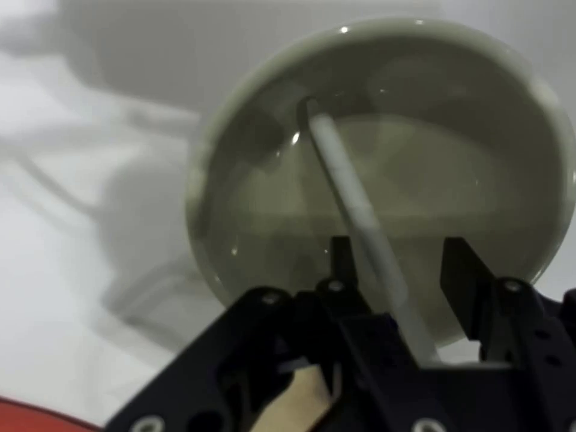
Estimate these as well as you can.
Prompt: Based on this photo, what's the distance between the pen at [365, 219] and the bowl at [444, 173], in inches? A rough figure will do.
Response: 2in

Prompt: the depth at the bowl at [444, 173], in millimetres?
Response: 196mm

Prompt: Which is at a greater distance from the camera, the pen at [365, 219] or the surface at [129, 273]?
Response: the surface at [129, 273]

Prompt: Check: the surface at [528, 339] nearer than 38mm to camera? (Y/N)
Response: N

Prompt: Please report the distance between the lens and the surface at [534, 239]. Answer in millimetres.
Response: 161mm

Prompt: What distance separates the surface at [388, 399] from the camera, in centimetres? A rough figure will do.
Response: 7cm

